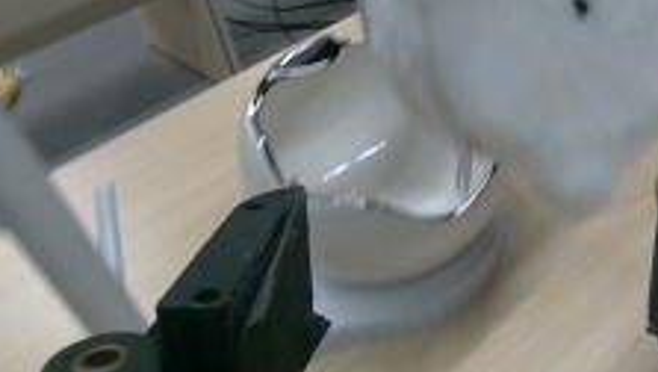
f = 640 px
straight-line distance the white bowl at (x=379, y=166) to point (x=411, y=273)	5 cm
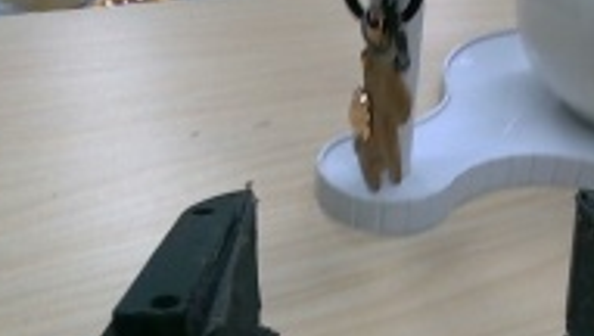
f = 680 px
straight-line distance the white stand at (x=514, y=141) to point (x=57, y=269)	19 cm
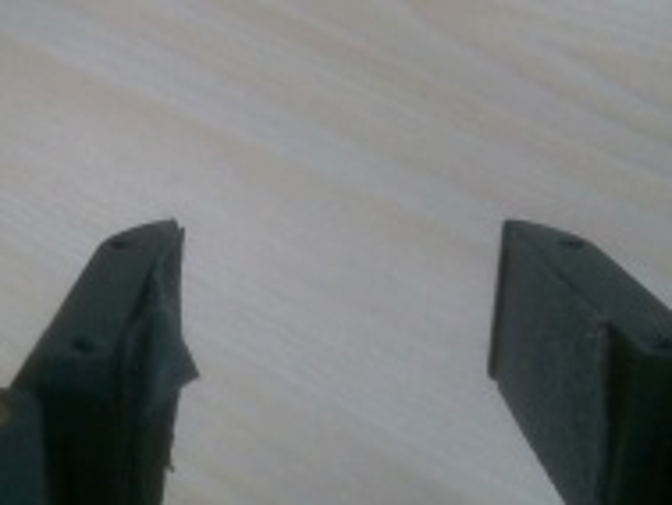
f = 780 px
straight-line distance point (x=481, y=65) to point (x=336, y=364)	9 cm
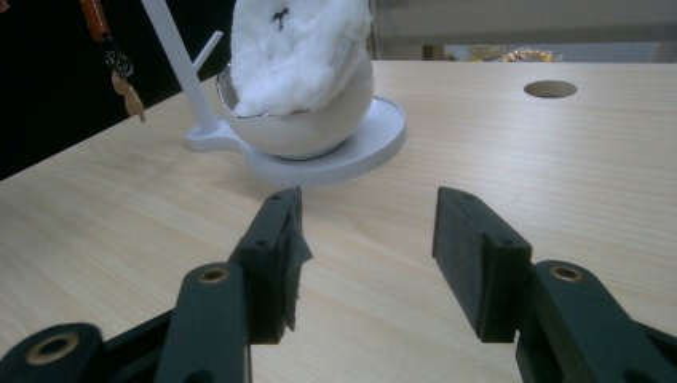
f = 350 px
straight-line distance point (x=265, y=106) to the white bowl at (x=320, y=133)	5 cm
